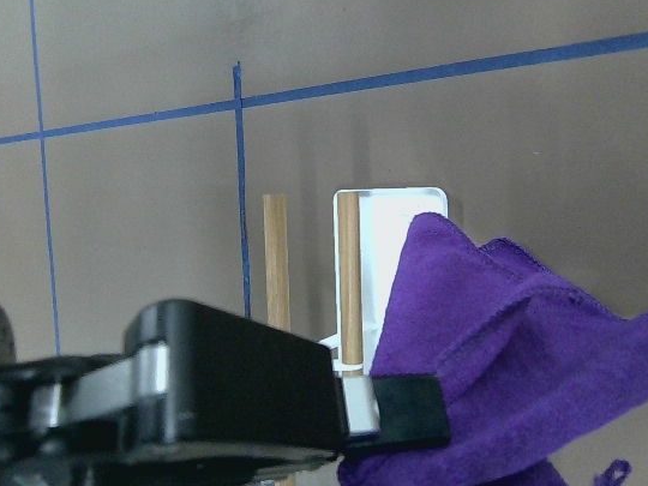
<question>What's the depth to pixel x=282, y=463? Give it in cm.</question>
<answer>15.3 cm, roughly.</answer>
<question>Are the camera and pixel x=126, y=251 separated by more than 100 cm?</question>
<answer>No.</answer>
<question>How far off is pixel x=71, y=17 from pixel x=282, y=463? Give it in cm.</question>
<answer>Estimated: 75.9 cm.</answer>
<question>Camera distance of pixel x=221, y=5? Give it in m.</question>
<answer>Pixel x=221, y=5 sits about 0.570 m away.</answer>
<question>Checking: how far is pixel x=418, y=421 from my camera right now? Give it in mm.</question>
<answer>Estimated at 170 mm.</answer>
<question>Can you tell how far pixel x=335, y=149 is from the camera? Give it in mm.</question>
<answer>I'd estimate 506 mm.</answer>
